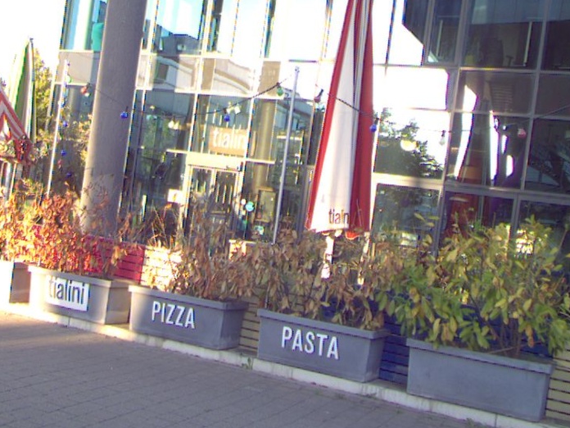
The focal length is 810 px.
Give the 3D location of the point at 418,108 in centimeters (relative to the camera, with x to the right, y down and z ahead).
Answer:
(244, -189, 1544)

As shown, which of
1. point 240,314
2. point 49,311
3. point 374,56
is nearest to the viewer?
point 240,314

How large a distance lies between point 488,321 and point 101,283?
11.4 feet

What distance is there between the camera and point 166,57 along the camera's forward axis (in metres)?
17.6

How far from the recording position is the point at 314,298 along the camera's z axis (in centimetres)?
729

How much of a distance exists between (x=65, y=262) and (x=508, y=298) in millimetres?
4197

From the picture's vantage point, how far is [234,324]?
7312 millimetres

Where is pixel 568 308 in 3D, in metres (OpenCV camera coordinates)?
(1.99, 0.65, 6.09)

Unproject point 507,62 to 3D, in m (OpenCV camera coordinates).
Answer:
(3.86, -2.57, 14.85)

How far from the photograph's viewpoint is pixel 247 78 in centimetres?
1686

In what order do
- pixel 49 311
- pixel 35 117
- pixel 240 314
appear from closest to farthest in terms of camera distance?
1. pixel 240 314
2. pixel 49 311
3. pixel 35 117

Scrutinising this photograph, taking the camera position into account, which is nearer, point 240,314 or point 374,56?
point 240,314

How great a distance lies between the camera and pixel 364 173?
10776 mm

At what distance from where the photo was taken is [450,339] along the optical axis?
6316 mm

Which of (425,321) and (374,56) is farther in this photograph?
(374,56)

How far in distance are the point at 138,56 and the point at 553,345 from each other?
24.8ft

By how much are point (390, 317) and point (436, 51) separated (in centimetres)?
929

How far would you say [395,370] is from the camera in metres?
7.01

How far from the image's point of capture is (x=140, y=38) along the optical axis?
1171 cm

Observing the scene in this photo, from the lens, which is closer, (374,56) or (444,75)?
(374,56)

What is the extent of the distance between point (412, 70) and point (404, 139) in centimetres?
6244

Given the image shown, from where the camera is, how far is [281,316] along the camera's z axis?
23.7ft

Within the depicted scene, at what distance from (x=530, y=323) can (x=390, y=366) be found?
4.17 feet
